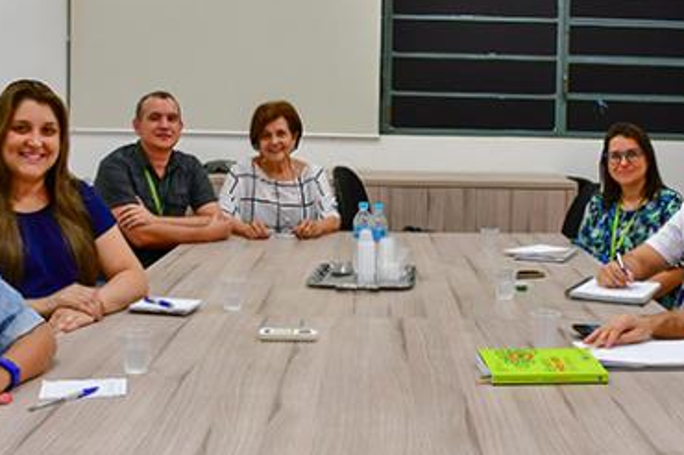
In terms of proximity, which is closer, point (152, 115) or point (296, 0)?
point (152, 115)

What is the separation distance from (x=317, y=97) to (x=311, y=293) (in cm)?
331

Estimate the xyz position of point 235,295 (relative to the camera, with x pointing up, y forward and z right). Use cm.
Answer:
(-19, 275, -31)

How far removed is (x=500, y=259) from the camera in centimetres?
362

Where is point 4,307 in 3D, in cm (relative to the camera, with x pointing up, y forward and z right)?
(-18, 210, -74)

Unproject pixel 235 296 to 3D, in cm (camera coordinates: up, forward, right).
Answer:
(-20, 275, -31)

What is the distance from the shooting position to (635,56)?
6.18 metres

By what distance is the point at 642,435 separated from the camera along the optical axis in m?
1.68

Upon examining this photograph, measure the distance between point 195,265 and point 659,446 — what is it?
7.07ft

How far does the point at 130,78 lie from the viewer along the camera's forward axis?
610 centimetres

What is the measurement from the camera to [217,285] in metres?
3.05

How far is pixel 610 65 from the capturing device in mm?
6198

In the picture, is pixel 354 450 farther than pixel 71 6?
No

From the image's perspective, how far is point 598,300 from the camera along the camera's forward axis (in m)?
2.88

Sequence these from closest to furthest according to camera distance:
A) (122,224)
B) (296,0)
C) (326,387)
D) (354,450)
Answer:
1. (354,450)
2. (326,387)
3. (122,224)
4. (296,0)

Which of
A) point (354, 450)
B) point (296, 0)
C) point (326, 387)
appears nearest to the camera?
point (354, 450)

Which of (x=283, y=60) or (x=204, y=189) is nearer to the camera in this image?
(x=204, y=189)

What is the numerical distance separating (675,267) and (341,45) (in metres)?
3.28

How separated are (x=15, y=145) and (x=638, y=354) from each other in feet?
6.13

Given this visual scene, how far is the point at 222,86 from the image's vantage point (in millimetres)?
6094

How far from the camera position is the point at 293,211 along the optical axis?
444cm

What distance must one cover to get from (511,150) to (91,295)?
4.08 meters

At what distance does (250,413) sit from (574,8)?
5.02 meters
